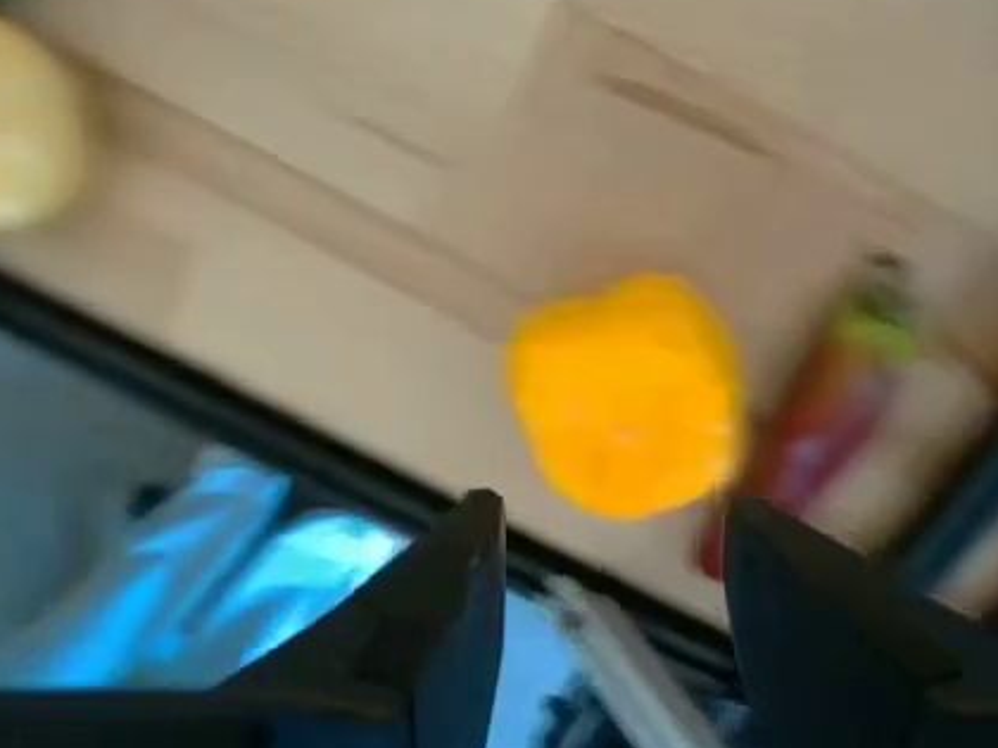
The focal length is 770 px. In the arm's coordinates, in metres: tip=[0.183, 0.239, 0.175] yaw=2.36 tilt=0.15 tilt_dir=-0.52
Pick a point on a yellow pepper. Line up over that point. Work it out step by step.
Yellow pepper: at (628, 397)
Spot straight below the gripper: (638, 286)
Gap right in the picture ~ -0.001 m
Gap up in the picture ~ -0.026 m
Picture right, in the arm's axes = (cos(yaw), sin(yaw)) = (cos(2.36), sin(2.36)) = (-0.710, 0.704)
Picture up, in the arm's axes = (-sin(yaw), cos(yaw)) = (-0.704, -0.710)
Move = gap right * picture right + gap up * picture up = -0.001 * (-0.710, 0.704) + (-0.026) * (-0.704, -0.710) = (0.019, 0.018) m
Target = tip + move = (0.183, 0.239) + (0.019, 0.018) = (0.202, 0.257) m
Distance to move = sqrt(0.019**2 + 0.018**2) = 0.026 m
Lined up already (within 0.02 m)? 0.026 >= 0.02, so no
